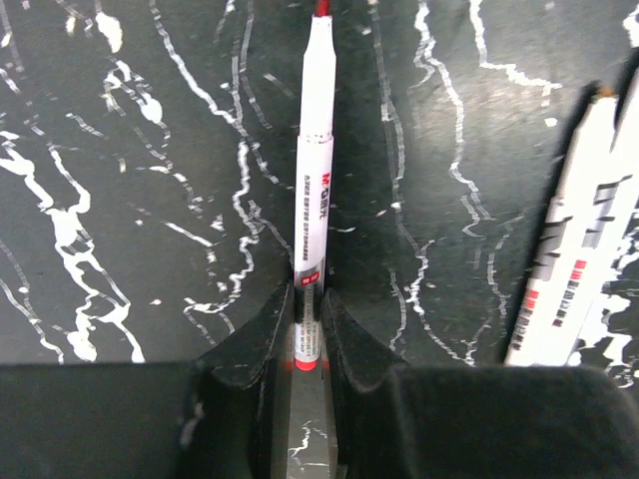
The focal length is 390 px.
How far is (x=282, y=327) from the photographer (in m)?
0.101

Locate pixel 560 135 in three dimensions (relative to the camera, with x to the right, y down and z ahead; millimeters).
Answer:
(68, -29, 107)

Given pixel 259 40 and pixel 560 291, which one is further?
pixel 560 291

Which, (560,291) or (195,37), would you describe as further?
(560,291)

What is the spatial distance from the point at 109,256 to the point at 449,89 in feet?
0.437

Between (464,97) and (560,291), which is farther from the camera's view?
(560,291)

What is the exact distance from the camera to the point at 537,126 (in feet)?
0.348

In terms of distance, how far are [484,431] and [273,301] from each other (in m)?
0.094

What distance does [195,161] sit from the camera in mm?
124

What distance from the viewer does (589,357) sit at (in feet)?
0.504

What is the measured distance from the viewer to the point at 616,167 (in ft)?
0.339

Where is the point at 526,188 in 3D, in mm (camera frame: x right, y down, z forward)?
(64, -16, 117)

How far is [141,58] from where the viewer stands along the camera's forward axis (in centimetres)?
10.8

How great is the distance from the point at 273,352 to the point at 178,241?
0.077 m

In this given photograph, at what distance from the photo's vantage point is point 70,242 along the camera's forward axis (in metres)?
0.150

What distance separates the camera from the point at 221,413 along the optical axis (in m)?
0.048

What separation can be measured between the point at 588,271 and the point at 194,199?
12.9 centimetres
